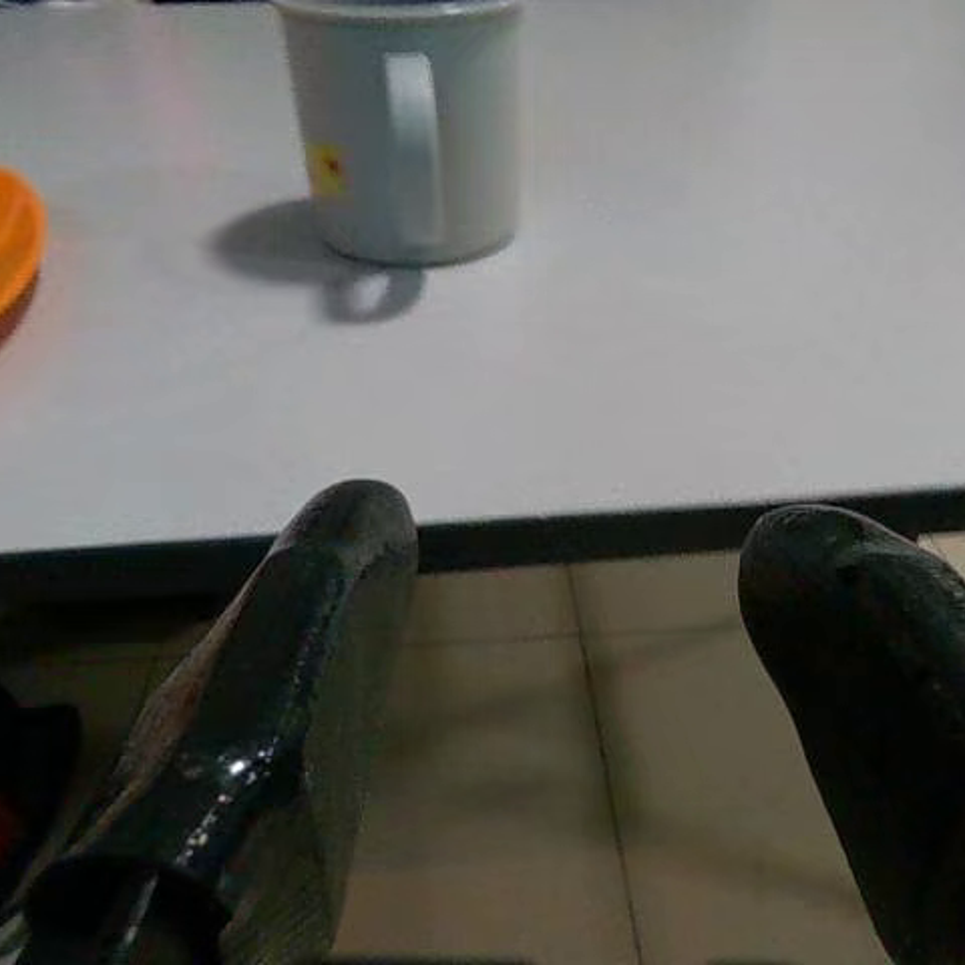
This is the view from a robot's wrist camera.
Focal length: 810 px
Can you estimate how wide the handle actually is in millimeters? 16mm
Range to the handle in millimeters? 249mm
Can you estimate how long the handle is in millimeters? 60mm
